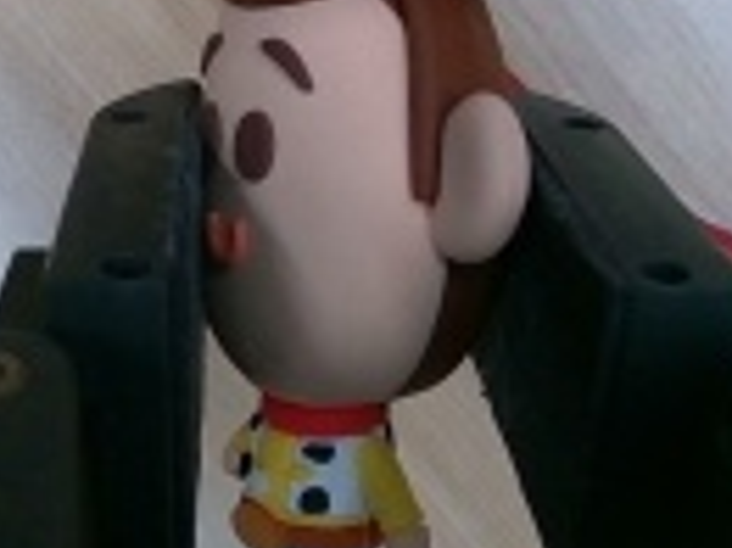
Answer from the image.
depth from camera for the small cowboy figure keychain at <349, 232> 90 mm.
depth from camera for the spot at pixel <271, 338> 93 mm.
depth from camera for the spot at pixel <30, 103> 159 mm.
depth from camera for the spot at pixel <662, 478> 83 mm.
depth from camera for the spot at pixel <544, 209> 90 mm.
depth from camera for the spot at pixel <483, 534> 185 mm.
